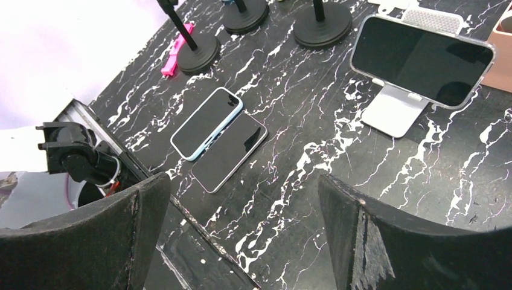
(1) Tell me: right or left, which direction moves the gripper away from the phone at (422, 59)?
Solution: Left
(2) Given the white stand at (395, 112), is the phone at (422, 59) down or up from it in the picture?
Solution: Up
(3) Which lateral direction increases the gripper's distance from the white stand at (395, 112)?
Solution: Left
